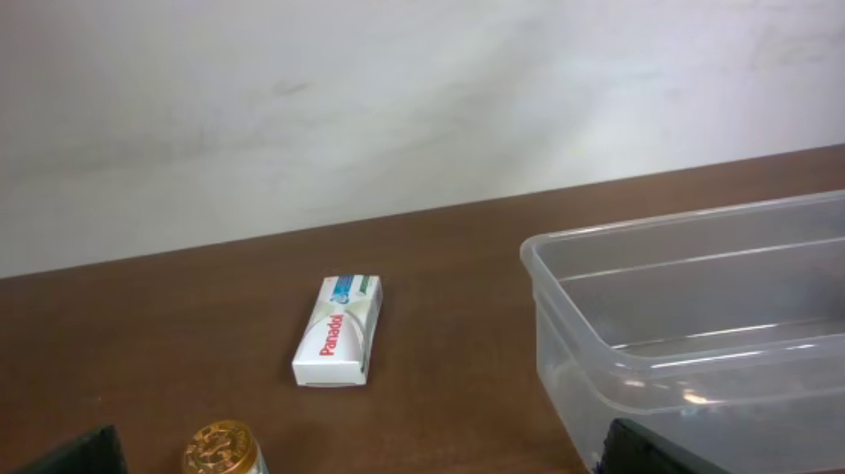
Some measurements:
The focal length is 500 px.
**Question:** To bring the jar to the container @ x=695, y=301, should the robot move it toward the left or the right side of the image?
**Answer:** right

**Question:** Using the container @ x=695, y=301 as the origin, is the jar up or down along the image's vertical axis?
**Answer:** down

